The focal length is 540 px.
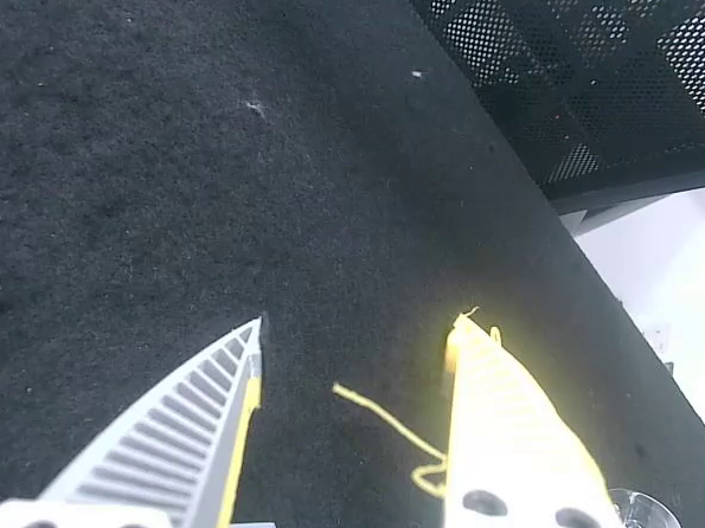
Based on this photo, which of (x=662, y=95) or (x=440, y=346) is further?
(x=662, y=95)

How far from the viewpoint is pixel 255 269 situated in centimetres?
22.0

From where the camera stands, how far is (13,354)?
15.5cm

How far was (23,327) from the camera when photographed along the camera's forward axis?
0.16m

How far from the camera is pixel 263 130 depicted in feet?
0.84

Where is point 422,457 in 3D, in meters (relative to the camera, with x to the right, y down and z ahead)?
(0.030, 0.084, 0.236)

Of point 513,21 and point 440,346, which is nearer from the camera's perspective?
point 440,346

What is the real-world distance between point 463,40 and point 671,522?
361 mm

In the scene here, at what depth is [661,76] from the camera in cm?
38.1

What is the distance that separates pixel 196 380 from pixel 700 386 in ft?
4.81

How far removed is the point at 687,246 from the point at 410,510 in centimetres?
170.7

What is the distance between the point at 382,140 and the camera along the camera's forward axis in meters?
0.31

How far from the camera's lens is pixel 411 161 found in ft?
1.06

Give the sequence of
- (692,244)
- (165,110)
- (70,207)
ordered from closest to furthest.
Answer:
(70,207), (165,110), (692,244)

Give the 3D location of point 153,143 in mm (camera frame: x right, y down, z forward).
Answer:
(-80, -48, 214)

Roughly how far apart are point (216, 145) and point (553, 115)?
0.32 m

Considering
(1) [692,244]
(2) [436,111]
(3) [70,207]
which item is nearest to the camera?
(3) [70,207]

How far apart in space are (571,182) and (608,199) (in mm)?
36

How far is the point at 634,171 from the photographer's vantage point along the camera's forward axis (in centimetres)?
41.7

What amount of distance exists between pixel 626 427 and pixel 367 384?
210mm

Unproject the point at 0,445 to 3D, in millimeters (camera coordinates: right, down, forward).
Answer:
(-96, 50, 144)

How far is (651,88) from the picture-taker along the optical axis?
389mm

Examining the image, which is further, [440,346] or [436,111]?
[436,111]
